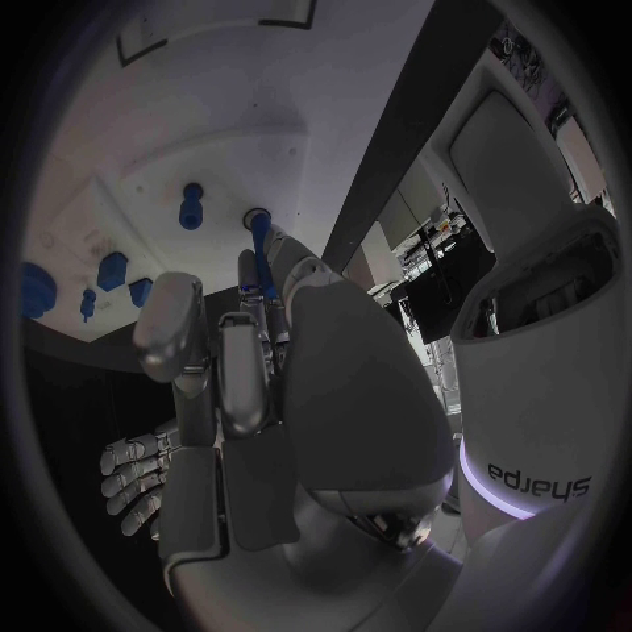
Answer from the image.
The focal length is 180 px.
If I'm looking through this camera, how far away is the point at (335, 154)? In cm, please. Looks like 10.5 centimetres.
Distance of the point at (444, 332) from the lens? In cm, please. Looks like 87.8 centimetres.
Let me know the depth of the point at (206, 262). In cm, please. I'd say 14.5 centimetres.
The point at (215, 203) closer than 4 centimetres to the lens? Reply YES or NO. NO
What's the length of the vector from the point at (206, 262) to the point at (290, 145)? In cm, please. ~11.1 centimetres
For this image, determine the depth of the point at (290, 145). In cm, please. Depth: 8.5 centimetres.
